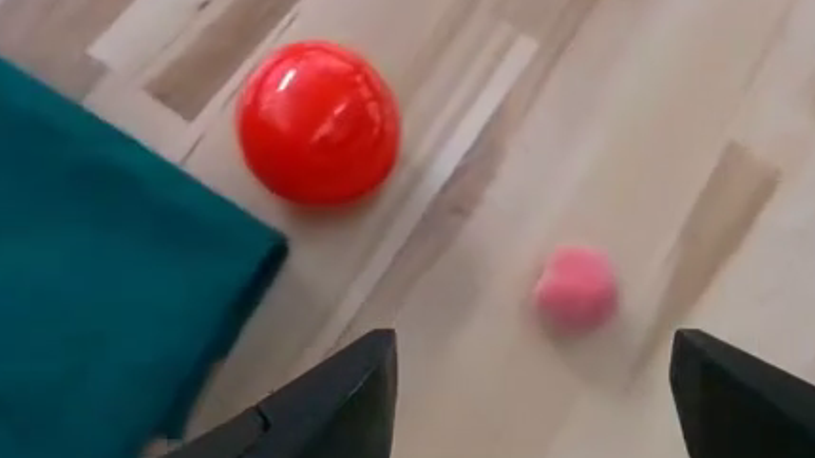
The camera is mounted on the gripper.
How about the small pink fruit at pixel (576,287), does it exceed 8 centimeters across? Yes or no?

no

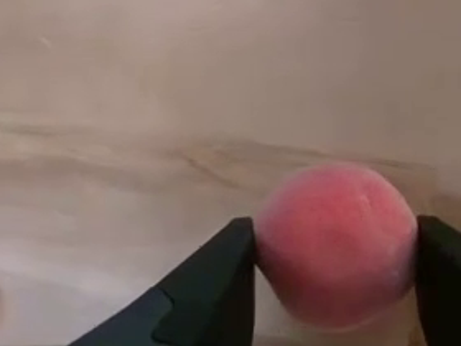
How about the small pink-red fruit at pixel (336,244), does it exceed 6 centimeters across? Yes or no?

no

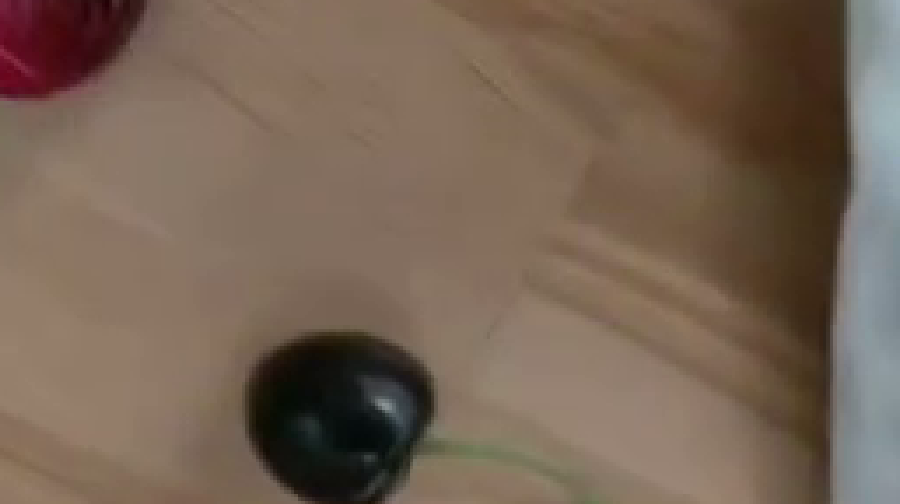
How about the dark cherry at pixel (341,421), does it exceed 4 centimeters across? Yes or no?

no

